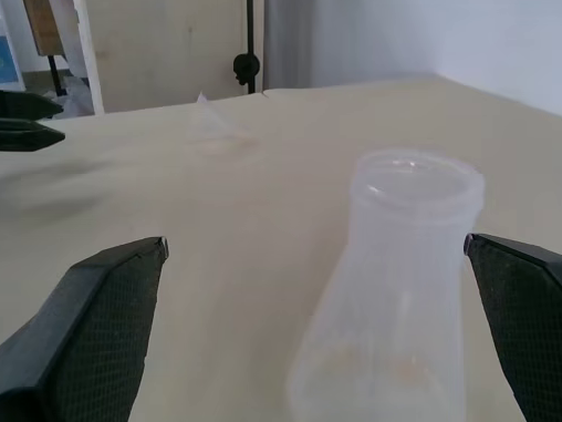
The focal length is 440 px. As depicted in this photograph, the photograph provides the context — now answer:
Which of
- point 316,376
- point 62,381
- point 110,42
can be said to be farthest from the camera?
point 110,42

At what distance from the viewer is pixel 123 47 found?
34.21 inches

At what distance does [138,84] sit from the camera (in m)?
0.90

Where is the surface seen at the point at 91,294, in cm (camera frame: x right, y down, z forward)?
(-2.9, 1.3, 6.7)

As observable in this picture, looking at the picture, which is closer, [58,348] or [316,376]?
[58,348]

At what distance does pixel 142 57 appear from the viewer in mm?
886

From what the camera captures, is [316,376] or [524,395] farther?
[316,376]

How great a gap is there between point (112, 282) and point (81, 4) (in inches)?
36.01

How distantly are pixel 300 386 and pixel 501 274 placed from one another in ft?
0.46

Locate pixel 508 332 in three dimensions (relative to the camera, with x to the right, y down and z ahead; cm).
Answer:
(4.3, 2.3, 8.0)

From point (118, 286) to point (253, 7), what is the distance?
0.95 meters

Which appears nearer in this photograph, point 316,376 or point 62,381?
point 62,381

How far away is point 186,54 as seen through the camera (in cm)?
91.2

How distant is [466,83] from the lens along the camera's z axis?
788 millimetres

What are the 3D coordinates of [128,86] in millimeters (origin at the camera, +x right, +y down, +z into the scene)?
(-306, -250, 900)

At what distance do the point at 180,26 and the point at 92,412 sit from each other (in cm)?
93.0

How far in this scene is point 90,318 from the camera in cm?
6.4

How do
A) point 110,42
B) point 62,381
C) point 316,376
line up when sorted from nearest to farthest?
point 62,381, point 316,376, point 110,42

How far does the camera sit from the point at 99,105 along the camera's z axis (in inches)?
35.58

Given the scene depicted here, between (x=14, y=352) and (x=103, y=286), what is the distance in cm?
1.5

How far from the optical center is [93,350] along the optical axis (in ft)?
0.21

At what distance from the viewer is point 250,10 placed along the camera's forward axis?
919mm
